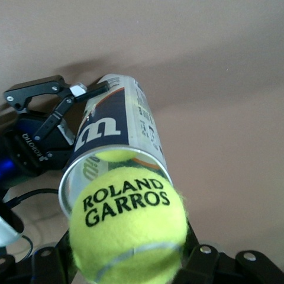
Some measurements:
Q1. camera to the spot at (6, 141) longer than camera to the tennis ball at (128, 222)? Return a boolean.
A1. True

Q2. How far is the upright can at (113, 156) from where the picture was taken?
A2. 15 cm

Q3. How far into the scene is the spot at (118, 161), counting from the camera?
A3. 16 cm

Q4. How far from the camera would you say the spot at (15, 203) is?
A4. 27 cm

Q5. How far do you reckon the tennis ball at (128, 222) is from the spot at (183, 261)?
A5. 4 cm

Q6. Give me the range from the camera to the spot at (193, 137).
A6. 38 cm

